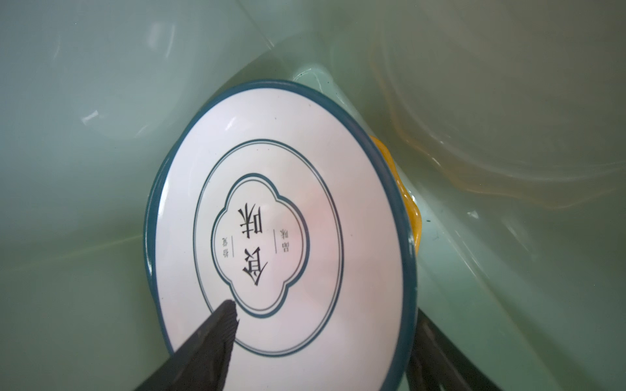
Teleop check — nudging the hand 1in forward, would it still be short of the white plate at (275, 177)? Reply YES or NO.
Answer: YES
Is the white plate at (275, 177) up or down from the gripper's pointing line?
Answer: up
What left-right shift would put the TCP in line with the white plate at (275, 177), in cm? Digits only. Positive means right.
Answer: -2
